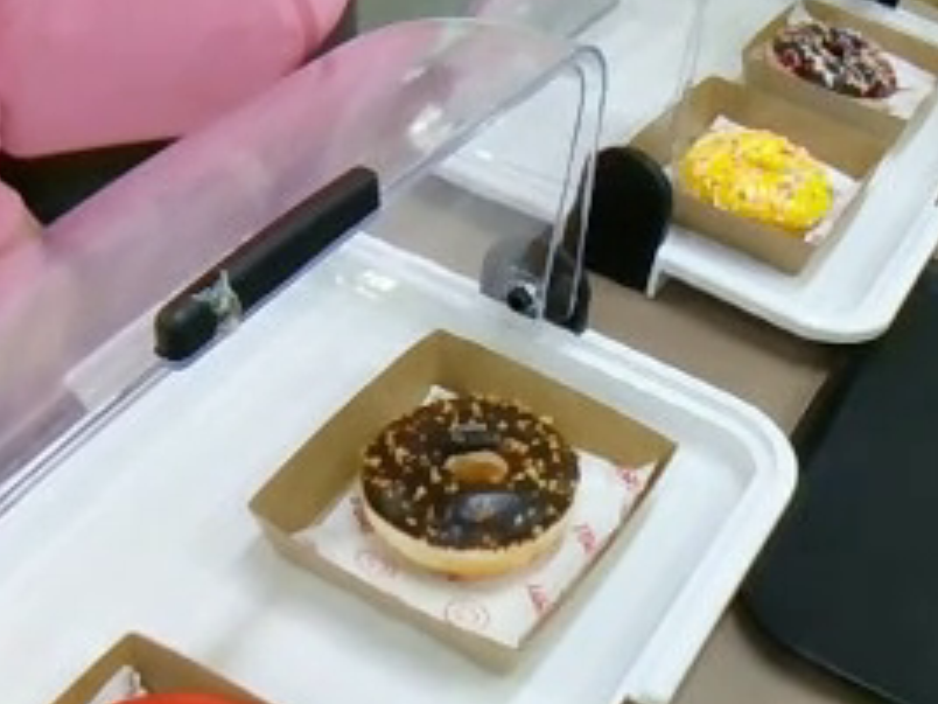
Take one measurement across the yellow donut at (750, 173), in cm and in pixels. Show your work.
Real size ~ 9.1 cm
Edge pixels: (687, 153), (831, 197)
Size in the image = sqrt((831 - 687)**2 + (197 - 153)**2) = 151 px
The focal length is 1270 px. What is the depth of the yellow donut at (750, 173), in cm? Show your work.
Distance = focal length * real size / size in the image = 1270 * 9.1 / 151 = 76.5 cm
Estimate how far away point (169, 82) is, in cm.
64.2
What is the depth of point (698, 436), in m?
0.602
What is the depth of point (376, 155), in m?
0.396
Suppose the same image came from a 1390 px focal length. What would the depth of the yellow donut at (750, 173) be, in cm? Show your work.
Distance = focal length * real size / size in the image = 1390 * 9.1 / 151 = 83.8 cm
